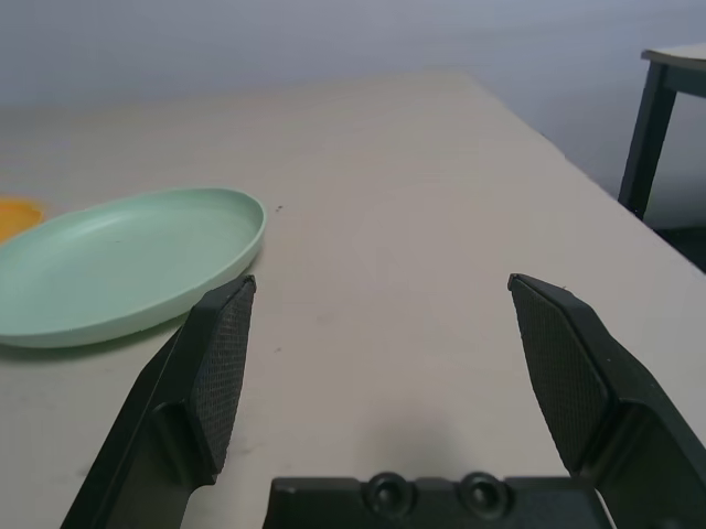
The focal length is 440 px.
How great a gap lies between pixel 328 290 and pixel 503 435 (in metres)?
0.132

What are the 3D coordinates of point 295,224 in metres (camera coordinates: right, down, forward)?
(-0.041, -0.032, 0.345)

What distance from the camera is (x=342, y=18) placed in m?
0.768

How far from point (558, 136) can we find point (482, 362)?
851mm

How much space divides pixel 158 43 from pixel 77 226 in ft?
1.814

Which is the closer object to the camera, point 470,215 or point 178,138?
point 470,215

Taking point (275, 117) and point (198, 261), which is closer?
point (198, 261)

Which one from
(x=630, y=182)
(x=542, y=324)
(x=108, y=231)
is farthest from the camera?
(x=630, y=182)

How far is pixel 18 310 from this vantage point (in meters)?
0.268

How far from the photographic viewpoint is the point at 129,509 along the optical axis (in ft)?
0.217

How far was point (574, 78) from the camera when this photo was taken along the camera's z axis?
84.9cm

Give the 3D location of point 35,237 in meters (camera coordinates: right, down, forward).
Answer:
(-0.239, -0.020, 0.330)

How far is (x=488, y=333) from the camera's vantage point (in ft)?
0.729

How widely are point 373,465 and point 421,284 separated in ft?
0.394

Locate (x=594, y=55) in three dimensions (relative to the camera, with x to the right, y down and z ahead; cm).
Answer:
(47.6, -40.3, 82.9)

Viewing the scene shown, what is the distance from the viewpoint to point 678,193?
0.929 meters

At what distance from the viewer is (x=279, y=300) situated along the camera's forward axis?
0.871ft

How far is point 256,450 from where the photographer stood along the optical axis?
0.594 feet

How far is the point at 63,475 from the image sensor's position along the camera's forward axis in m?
0.180

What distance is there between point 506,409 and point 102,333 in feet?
0.677

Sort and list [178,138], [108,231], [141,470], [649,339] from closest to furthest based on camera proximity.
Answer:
[141,470] → [649,339] → [108,231] → [178,138]

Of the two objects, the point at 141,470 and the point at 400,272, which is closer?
the point at 141,470
